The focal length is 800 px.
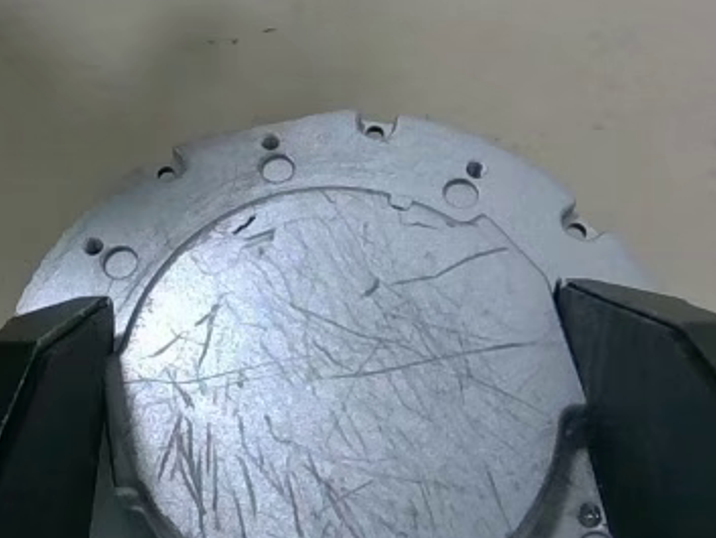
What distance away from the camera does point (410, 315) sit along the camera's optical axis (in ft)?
0.331

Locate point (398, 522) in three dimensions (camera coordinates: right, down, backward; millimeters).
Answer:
(4, 28, -90)

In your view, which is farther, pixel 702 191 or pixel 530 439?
pixel 702 191

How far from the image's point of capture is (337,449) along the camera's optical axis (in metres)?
0.093

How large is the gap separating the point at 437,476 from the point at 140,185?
0.179ft

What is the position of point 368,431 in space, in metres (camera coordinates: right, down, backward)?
(0.001, 0.019, -0.095)

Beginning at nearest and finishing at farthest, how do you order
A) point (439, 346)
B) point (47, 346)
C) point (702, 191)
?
point (47, 346) < point (439, 346) < point (702, 191)

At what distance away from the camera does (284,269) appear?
103mm

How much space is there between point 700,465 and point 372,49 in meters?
0.119

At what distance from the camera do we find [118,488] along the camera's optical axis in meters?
0.090

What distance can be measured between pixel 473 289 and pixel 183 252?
3.7cm

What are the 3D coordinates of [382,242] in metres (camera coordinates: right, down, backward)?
(0.003, -0.003, -0.105)

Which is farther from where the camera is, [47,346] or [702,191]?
[702,191]

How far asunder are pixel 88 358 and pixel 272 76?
0.314 feet

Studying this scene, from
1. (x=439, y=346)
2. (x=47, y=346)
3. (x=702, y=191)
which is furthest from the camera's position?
(x=702, y=191)

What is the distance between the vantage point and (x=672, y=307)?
0.090m

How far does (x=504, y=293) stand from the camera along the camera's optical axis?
104mm

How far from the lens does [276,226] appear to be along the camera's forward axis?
10.5cm

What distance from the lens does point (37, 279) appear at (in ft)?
0.338

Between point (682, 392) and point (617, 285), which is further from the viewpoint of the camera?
point (617, 285)

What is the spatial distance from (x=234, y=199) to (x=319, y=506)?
0.136ft

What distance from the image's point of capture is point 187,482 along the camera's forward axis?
0.091 m
